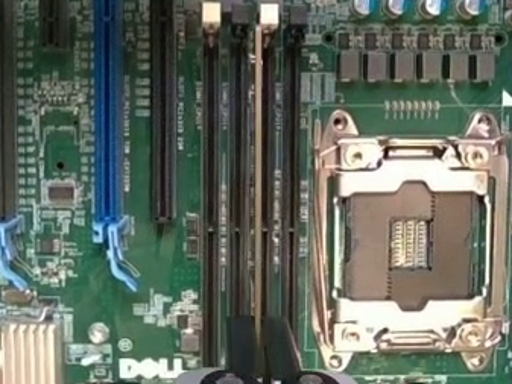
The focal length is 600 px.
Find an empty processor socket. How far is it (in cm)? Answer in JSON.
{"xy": [412, 242], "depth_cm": 23.3}
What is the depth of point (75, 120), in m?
0.23
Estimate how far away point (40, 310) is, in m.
0.23
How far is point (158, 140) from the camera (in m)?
0.23
